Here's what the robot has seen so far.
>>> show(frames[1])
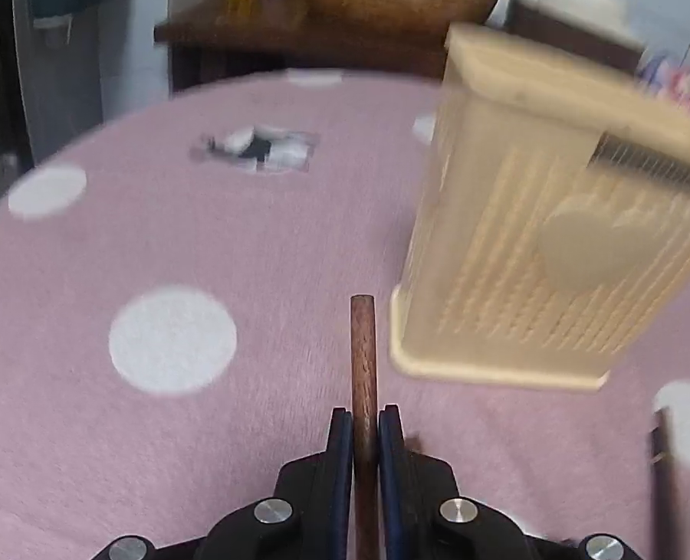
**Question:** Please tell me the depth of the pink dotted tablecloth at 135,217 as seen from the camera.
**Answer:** about 12.0 in

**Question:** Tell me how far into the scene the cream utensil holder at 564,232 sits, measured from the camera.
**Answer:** about 6.6 in

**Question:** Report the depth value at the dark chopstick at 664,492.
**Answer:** about 7.5 in

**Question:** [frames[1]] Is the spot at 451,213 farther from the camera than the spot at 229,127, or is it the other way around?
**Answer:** the spot at 229,127

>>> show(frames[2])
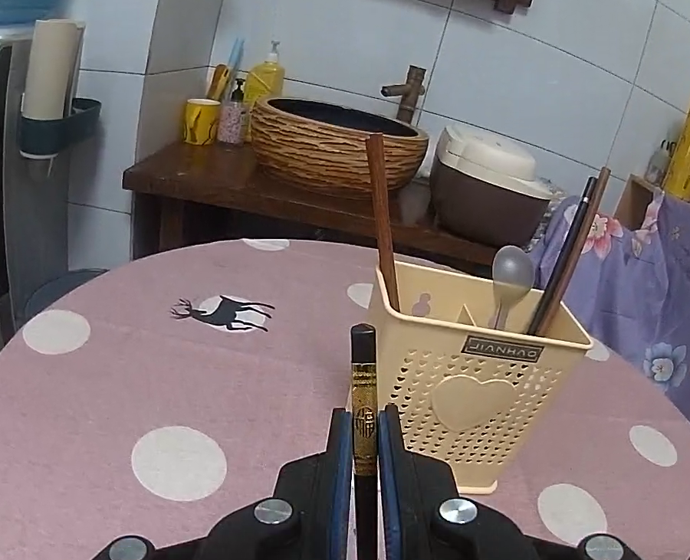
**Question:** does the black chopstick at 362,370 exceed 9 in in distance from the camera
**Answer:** no

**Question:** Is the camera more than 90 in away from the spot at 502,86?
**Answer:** no

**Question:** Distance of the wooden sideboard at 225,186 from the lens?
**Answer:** about 33.6 in

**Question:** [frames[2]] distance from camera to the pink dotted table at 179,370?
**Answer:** about 15.5 in

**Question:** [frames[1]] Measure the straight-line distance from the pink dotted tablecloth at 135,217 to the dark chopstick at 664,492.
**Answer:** about 14.7 in

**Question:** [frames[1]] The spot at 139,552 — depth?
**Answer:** about 2.4 in

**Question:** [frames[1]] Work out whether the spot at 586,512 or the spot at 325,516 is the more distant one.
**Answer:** the spot at 586,512

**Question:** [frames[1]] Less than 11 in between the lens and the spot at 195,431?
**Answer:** yes

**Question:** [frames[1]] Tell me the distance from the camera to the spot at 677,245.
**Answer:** about 6.5 in

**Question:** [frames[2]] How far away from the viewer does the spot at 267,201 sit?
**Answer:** about 33.5 in

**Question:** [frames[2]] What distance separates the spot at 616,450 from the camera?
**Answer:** about 16.2 in

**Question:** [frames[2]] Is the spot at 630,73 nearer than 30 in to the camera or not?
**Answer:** no

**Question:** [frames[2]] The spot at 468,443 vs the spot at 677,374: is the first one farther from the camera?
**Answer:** no

